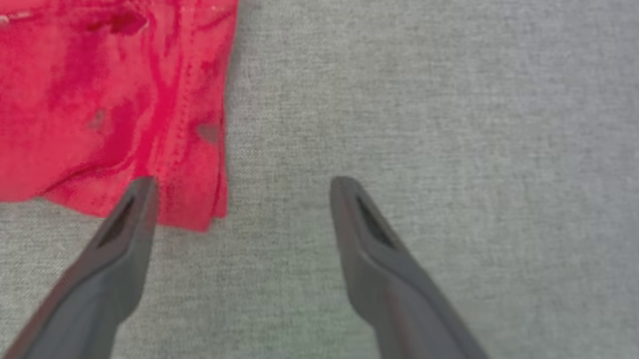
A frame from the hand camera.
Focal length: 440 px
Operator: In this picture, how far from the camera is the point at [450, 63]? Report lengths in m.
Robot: 0.162 meters.
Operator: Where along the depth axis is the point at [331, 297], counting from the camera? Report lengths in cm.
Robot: 14.5 centimeters.
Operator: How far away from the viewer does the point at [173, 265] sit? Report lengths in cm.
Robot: 13.3 centimeters.
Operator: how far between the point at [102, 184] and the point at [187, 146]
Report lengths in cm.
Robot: 3.0 centimeters.
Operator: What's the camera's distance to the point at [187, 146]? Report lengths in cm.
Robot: 12.6 centimeters.
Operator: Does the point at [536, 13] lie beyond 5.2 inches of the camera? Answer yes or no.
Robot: Yes.
